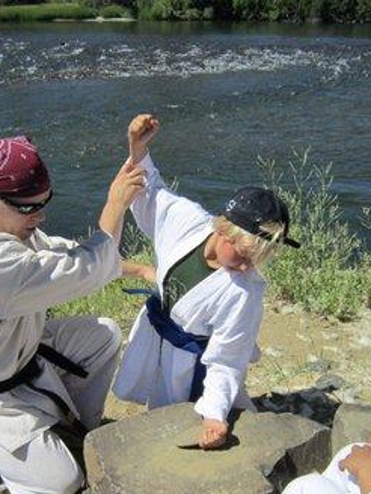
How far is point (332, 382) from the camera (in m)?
4.121
